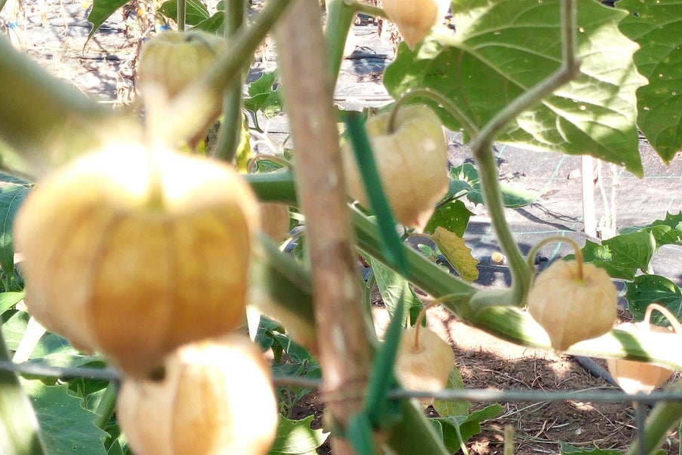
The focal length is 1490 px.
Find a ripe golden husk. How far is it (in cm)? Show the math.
Pixel: (139, 252)
Opposite edges: (21, 266), (253, 234)
Apparent size = sqrt((253 - 21)**2 + (266 - 234)**2) = 234 px
True size ~ 3.3 cm
Distance = focal length * true size / apparent size = 1490 * 3.3 / 234 = 21.0 cm
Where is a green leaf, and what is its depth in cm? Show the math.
Pixel: (528, 57)
Opposite edges: (402, 48), (633, 104)
Apparent size = sqrt((633 - 402)**2 + (104 - 48)**2) = 238 px
True size ~ 7.1 cm
Distance = focal length * true size / apparent size = 1490 * 7.1 / 238 = 44.4 cm
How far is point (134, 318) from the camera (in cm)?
21.4
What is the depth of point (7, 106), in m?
0.230
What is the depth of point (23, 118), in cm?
23.1
